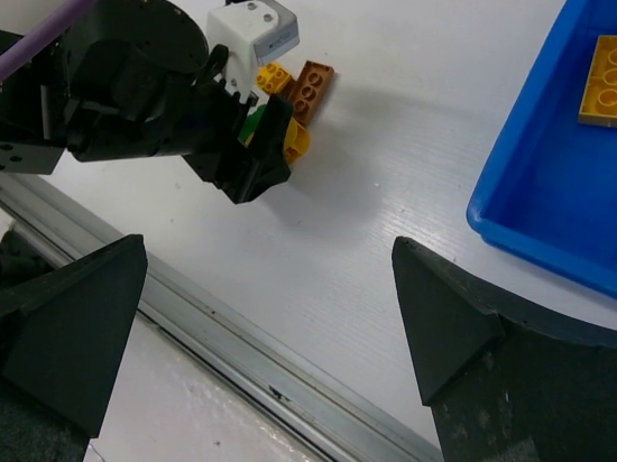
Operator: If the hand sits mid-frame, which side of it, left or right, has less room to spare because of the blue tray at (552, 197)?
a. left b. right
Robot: b. right
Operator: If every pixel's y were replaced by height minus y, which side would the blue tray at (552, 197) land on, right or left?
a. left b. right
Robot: b. right
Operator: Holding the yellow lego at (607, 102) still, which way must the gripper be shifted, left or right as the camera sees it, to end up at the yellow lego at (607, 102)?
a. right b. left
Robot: a. right
